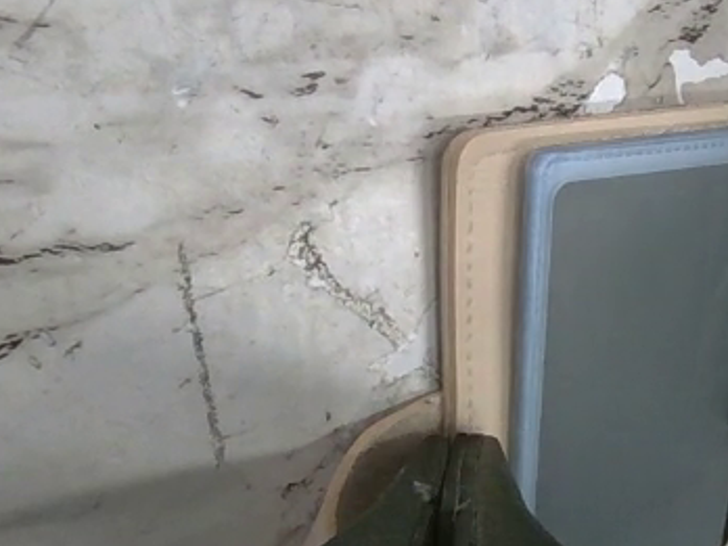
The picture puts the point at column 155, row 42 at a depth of 11 cm.
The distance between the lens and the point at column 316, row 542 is 14 cm.
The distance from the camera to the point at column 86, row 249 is 12 cm.
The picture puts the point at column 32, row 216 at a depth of 11 cm.
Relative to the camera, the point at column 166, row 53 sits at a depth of 11 cm.
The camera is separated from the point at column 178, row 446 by 13 cm.
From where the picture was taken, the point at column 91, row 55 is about 11 cm away.
